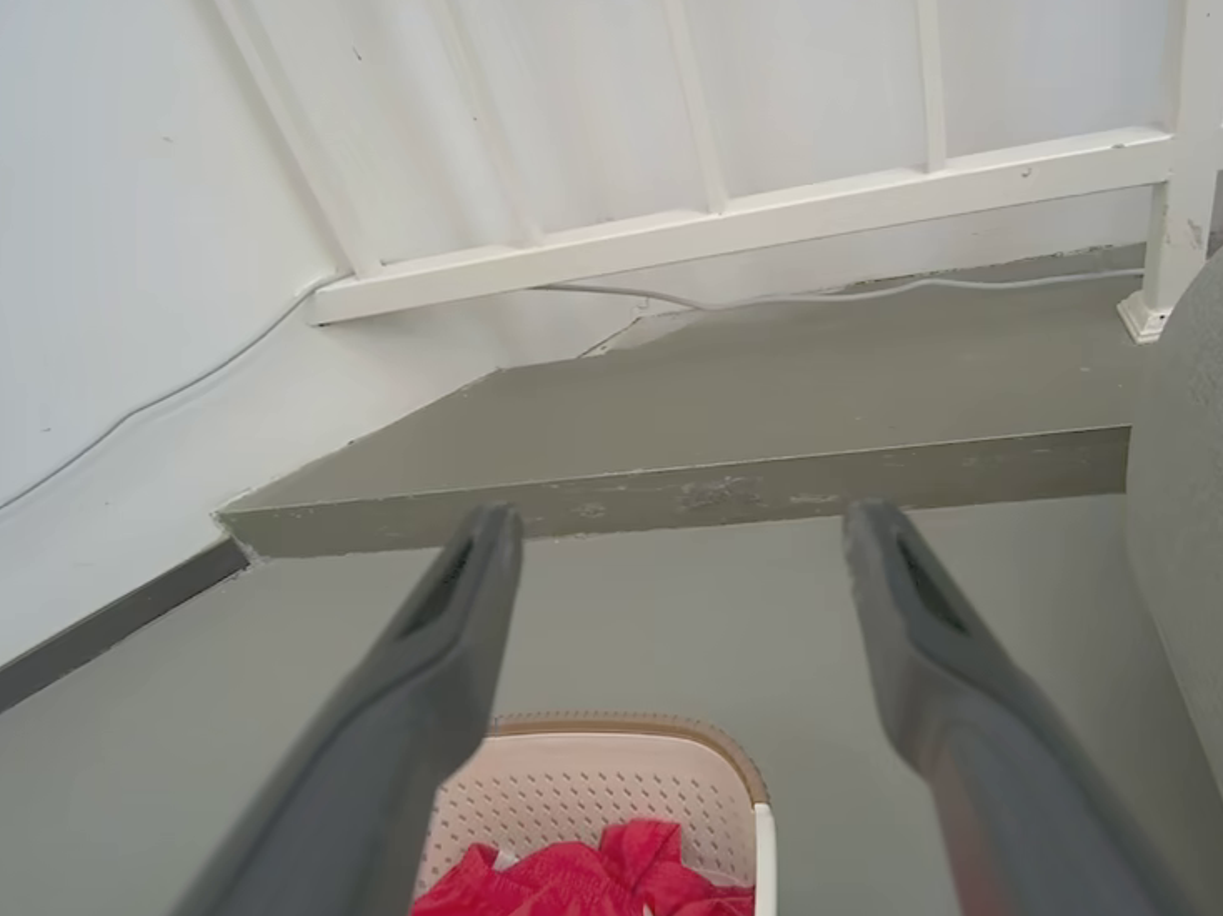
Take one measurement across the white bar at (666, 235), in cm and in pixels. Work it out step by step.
Actual size ≈ 80.8 cm
Edge pixels: (315, 295), (1168, 151)
Apparent size = √((1168 - 315)² + (295 - 151)²) = 865 px
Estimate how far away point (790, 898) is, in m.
0.494
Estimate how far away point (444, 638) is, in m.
0.084
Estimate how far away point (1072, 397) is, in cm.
69.2
